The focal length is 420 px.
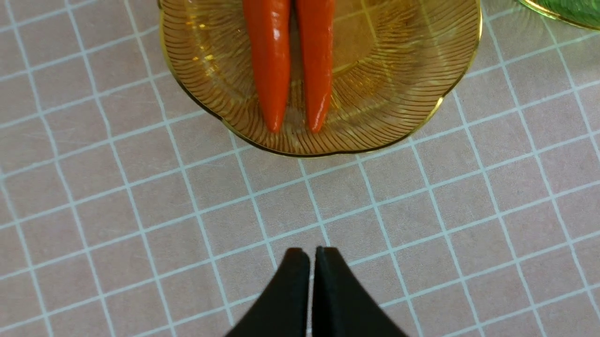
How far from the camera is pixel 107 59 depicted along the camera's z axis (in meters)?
0.360

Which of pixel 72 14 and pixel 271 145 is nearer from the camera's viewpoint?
pixel 271 145

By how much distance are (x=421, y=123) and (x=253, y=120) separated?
0.433 ft

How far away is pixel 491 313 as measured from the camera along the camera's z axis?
1.155 feet

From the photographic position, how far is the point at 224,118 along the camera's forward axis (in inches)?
12.79

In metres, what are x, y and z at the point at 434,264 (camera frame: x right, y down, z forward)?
(0.111, 0.075, 0.355)

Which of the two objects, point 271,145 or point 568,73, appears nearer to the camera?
point 271,145

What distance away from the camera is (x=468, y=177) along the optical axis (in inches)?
14.13

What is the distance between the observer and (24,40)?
1.181 ft

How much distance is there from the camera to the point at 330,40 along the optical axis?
33.7cm

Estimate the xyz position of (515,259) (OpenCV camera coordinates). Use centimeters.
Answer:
(17.9, 7.1, 35.5)

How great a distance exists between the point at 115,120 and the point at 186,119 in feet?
0.194

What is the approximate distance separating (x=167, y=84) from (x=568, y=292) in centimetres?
37.8

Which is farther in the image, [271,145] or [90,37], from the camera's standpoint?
[90,37]

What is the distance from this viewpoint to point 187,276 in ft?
1.155

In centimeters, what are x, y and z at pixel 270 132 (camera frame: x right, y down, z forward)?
(-2.5, -3.4, 34.1)

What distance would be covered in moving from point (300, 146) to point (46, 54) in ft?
0.758

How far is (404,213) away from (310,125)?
10.8 cm

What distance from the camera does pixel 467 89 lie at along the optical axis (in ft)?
1.193

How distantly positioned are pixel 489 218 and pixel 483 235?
1.5 cm

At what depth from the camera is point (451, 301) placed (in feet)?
1.157
